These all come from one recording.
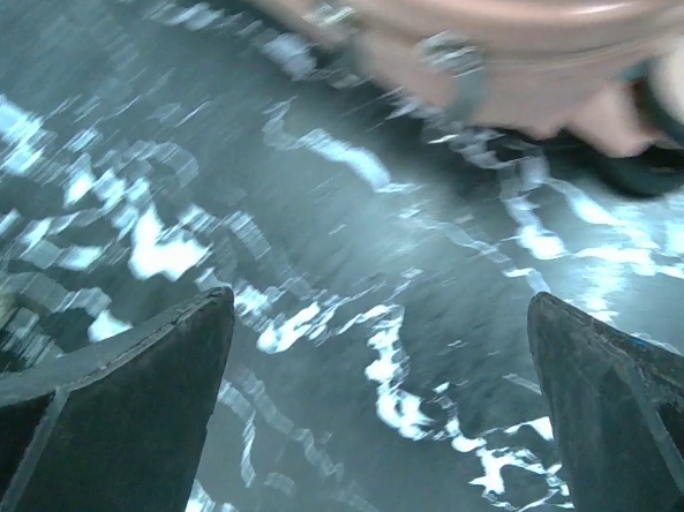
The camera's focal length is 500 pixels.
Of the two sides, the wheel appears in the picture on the right.
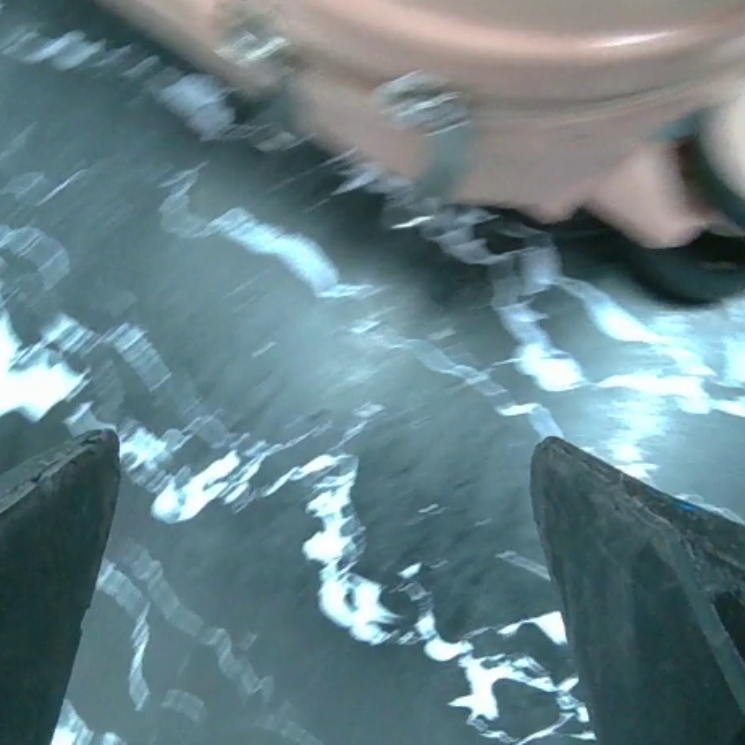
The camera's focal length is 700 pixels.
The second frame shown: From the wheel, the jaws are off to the left as seen in the photo.
